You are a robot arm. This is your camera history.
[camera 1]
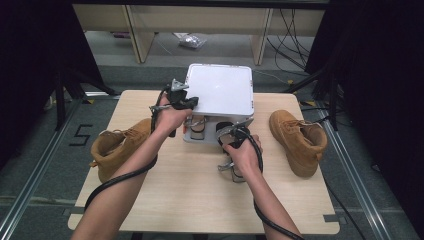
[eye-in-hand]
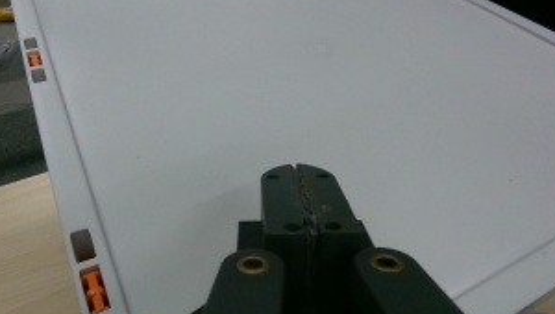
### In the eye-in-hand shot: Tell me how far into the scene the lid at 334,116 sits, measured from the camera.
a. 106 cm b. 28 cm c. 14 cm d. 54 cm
c

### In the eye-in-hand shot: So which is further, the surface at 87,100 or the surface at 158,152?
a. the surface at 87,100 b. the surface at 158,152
a

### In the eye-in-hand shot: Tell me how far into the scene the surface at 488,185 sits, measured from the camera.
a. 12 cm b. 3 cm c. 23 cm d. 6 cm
a

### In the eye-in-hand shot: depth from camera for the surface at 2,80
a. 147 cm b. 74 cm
a

